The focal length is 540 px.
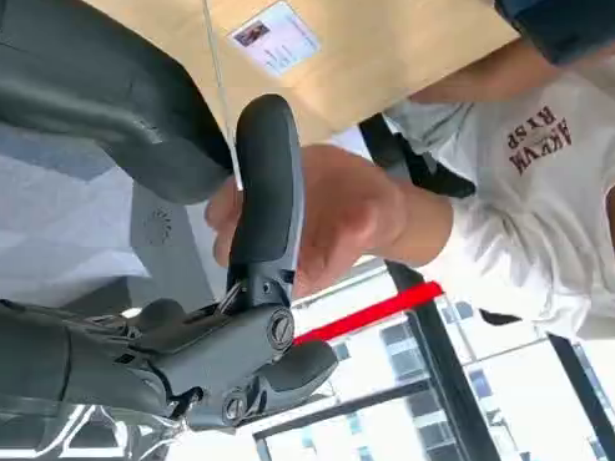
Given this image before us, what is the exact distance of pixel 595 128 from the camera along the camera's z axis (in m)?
0.714

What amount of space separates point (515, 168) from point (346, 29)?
1.294 feet

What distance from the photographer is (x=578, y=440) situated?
342.1 centimetres

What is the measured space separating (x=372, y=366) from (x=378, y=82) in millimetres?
3372

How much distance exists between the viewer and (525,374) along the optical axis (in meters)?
3.558

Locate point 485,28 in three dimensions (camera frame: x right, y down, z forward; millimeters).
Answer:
(178, -205, 561)

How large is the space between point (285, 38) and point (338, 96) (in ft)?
0.451

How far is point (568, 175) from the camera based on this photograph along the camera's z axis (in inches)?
28.39

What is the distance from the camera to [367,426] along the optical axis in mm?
3701

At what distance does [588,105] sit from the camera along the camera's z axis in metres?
0.733

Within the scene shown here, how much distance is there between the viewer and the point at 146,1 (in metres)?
0.357

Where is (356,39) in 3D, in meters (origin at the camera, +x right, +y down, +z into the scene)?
(0.043, -0.176, 0.498)

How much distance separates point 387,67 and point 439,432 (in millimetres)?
3437

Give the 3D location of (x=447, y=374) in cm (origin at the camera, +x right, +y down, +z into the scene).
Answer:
(84.2, 88.3, 346.8)

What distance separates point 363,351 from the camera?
379.7 centimetres

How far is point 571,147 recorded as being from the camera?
2.378 feet

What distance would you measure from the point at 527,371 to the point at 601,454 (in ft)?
1.874
